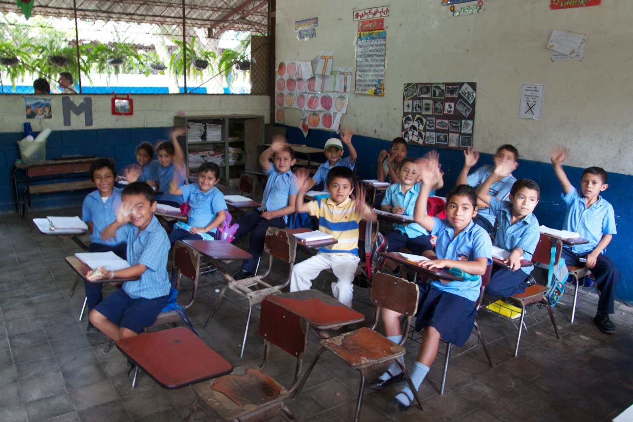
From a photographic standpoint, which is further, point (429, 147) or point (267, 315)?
point (429, 147)

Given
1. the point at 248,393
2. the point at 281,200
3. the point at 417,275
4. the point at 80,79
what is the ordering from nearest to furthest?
the point at 248,393, the point at 417,275, the point at 281,200, the point at 80,79

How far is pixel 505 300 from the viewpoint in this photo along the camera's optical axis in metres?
3.30

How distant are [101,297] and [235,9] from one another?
643 centimetres

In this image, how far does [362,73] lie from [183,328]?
5059 mm

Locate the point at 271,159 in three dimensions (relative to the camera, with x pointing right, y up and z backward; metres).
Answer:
(-0.72, 0.82, -7.99)

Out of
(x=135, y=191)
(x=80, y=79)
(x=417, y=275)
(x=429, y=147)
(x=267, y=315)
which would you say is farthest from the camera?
(x=80, y=79)

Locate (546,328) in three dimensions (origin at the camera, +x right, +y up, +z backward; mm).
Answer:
(1693, -865, -3697)

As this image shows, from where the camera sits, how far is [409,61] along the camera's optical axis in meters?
5.89

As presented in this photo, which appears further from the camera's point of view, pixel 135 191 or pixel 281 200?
pixel 281 200

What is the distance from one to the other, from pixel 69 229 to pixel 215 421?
5.71 ft

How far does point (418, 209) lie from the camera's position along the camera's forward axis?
10.4 ft

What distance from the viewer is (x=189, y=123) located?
7.71 meters

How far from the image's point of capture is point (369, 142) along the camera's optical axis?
6590 millimetres

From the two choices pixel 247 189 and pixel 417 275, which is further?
pixel 247 189

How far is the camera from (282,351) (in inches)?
126

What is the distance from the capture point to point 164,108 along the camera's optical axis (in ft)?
24.6

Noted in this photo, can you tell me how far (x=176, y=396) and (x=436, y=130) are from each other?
159 inches

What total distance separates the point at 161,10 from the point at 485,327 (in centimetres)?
655

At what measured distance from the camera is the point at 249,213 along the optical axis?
4941 millimetres

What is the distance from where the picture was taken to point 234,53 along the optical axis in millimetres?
8180

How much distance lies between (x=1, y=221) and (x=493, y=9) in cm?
610

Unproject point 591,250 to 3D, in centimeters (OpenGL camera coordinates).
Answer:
(213, -31, -390)
